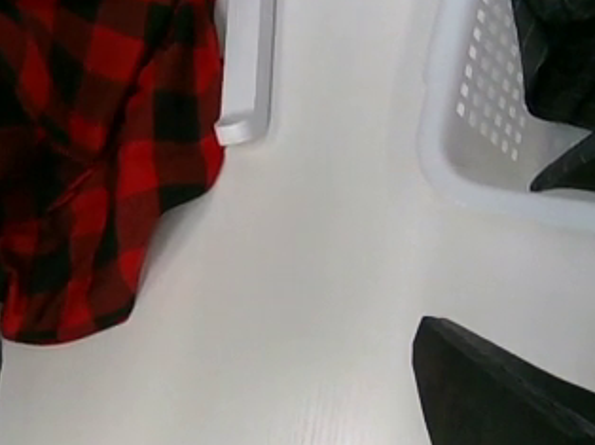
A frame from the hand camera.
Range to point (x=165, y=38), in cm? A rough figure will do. Approximately 56 centimetres
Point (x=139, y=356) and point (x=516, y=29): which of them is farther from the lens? Point (x=139, y=356)
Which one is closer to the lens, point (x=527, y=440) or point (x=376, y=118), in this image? Point (x=527, y=440)
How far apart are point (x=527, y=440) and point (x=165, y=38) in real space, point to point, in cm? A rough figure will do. Approximately 51 centimetres
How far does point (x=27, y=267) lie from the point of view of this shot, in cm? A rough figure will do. Approximately 56 centimetres
